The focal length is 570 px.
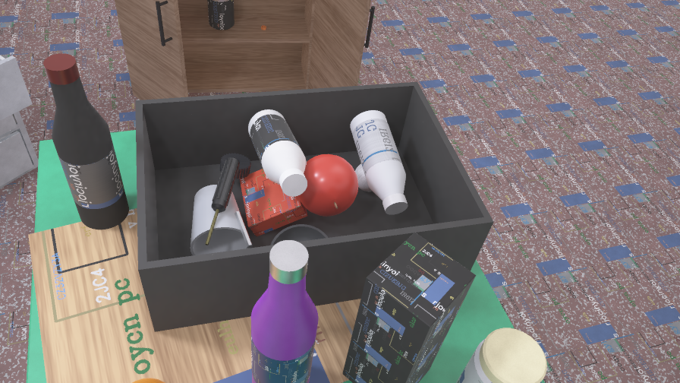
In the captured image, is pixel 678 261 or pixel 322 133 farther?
pixel 678 261

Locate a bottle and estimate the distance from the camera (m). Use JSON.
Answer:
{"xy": [278, 151], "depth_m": 0.661}

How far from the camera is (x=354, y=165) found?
2.760 feet

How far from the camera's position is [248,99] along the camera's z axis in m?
0.74

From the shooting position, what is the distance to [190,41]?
1.89 m

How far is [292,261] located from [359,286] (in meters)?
0.25

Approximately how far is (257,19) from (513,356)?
173.9 centimetres

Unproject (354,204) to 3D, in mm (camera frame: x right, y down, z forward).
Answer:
(21, 18, 788)

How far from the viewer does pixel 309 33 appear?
1.96m

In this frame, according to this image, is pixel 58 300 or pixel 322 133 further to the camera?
pixel 322 133

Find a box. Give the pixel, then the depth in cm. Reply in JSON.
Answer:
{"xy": [405, 314], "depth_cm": 47.2}

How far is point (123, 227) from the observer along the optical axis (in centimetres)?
72.3

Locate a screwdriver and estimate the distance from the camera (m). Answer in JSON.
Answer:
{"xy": [224, 190], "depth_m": 0.666}

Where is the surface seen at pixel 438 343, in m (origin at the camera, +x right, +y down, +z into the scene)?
(0.097, 0.150, 0.559)

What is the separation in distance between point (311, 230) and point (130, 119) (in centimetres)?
139.9

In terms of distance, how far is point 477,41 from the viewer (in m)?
2.49

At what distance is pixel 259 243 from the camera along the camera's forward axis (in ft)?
2.38

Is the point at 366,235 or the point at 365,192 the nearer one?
the point at 366,235

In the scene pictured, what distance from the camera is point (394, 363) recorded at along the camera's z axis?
52.9cm

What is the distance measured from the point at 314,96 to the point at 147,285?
0.34m
